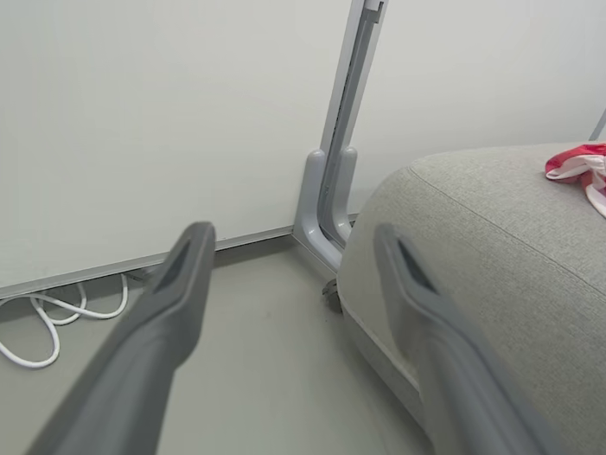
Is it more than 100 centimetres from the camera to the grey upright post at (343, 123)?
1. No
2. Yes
1
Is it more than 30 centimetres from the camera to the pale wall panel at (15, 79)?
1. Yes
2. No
1
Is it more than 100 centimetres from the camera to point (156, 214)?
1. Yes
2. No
2
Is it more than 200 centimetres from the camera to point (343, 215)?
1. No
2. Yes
1
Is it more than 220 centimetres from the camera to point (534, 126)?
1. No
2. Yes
1
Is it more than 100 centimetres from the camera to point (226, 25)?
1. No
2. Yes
1
